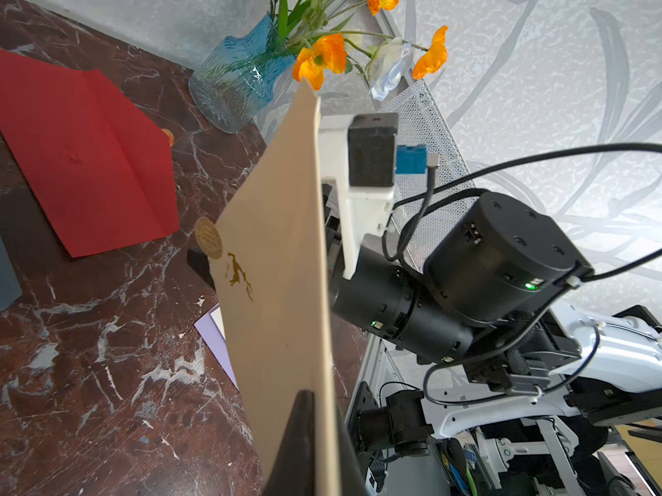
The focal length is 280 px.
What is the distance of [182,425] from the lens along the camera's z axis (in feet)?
0.920

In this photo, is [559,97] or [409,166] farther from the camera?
[559,97]

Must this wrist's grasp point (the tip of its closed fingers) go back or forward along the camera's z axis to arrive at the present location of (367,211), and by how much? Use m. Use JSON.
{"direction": "forward", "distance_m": 0.078}

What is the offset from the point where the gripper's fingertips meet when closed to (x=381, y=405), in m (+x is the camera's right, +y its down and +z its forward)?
(0.119, 0.289, 0.552)

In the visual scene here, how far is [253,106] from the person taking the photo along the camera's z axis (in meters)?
0.541

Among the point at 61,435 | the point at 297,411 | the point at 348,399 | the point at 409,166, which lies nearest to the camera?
the point at 297,411

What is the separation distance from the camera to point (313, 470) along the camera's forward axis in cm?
6.5

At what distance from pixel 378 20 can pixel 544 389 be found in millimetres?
714

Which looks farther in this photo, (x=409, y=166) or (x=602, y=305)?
(x=602, y=305)

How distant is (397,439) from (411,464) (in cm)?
27.0

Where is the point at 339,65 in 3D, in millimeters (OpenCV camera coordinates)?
(10, -223, 362)

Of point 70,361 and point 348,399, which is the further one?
point 348,399

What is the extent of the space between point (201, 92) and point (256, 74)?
11.7cm

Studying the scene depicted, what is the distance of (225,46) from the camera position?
1.588ft

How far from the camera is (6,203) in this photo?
226mm

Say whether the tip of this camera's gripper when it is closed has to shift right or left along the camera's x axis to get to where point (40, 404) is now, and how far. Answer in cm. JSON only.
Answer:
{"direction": "left", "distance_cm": 21.7}

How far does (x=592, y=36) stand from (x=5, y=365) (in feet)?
3.117

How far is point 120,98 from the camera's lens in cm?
34.7

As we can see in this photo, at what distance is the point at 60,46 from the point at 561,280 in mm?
556

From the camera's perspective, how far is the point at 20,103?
265mm

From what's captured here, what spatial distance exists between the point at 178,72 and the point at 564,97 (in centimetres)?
77.1

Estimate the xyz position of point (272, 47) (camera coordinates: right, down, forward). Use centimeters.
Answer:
(-10.7, -33.8, 49.3)

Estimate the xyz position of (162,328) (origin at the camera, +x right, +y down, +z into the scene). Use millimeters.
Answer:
(-190, 85, 302)

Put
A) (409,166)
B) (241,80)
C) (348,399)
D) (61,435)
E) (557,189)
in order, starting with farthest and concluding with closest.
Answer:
(557,189) > (348,399) > (241,80) > (61,435) > (409,166)

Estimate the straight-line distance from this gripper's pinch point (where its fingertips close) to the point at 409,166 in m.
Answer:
0.120

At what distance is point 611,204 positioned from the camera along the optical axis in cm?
61.6

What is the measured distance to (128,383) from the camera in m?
0.253
